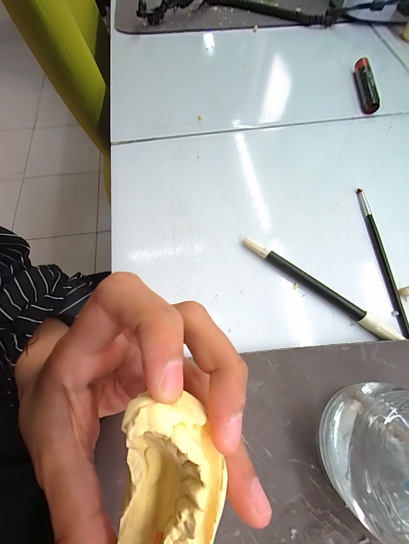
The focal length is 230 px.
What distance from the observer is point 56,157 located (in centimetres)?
149.6

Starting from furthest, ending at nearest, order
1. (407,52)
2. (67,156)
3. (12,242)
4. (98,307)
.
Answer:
1. (67,156)
2. (407,52)
3. (12,242)
4. (98,307)

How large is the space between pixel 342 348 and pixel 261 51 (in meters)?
1.02

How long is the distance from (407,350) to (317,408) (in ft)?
0.25

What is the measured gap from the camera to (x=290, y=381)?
0.528ft

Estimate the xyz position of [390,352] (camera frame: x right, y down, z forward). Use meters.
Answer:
(0.130, 0.057, 0.161)

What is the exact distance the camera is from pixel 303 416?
0.504ft

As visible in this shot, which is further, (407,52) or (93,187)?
(93,187)

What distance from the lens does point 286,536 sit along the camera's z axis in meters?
0.13

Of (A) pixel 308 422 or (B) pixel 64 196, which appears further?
(B) pixel 64 196

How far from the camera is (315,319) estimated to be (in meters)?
0.18

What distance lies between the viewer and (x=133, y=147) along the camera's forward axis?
255mm

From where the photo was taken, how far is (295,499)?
13.7 cm

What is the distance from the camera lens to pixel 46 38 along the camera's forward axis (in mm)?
283

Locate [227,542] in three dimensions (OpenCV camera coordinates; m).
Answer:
(0.013, 0.153, 0.130)

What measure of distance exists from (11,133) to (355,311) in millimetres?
1926

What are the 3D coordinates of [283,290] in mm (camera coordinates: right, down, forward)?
(65, 16, 189)

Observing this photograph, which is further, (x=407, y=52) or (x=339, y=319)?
(x=407, y=52)

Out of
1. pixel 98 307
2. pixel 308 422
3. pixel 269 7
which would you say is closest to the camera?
pixel 98 307

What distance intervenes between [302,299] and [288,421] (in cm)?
8.7

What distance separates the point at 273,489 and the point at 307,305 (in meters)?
0.12

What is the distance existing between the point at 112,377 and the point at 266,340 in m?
0.11

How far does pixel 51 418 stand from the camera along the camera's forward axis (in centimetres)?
10.1
